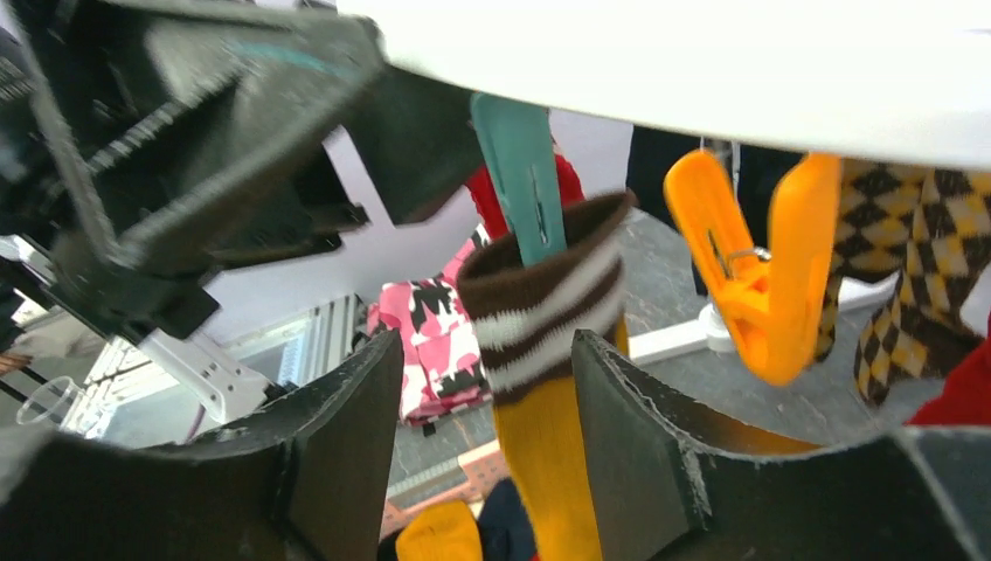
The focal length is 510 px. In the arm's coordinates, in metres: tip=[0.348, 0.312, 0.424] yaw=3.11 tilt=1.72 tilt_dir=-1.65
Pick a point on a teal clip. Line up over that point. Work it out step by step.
Teal clip: pixel (511, 122)
Going straight down, the gripper lands at: (487, 338)
Error right in the image ≈ 0.021 m
Error up in the image ≈ 0.042 m
Image right, in the arm's axes = (cos(yaw), sin(yaw)) = (cos(3.11), sin(3.11)) = (-1.000, 0.032)
Image up, in the arm's axes = (-sin(yaw), cos(yaw)) = (-0.032, -1.000)
Move = error right × image right + error up × image up = 0.021 × (-1.000, 0.032) + 0.042 × (-0.032, -1.000) = (-0.022, -0.041) m
Target = tip + move = (0.348, 0.312) + (-0.022, -0.041) = (0.326, 0.271) m
Length of the move = √((-0.022)² + (-0.041)²) = 0.047 m
Lined up before moving (within 0.02 m)? 0.047 ≥ 0.02, so no
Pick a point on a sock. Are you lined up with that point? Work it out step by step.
Sock: pixel (438, 537)
Going straight down, the gripper lands at: (487, 338)
Error right in the image ≈ -0.169 m
Error up in the image ≈ 0.101 m (as if seen from straight overhead; perspective puts the point's pixel below the landing spot)
Image right, in the arm's axes = (cos(yaw), sin(yaw)) = (cos(3.11), sin(3.11)) = (-1.000, 0.032)
Image up, in the arm's axes = (-sin(yaw), cos(yaw)) = (-0.032, -1.000)
Move = error right × image right + error up × image up = -0.169 × (-1.000, 0.032) + 0.101 × (-0.032, -1.000) = (0.166, -0.106) m
Target = tip + move = (0.348, 0.312) + (0.166, -0.106) = (0.514, 0.206) m
Length of the move = √(0.166² + (-0.106)²) = 0.197 m
Lined up (within 0.02 m)? 0.197 ≥ 0.02, so no
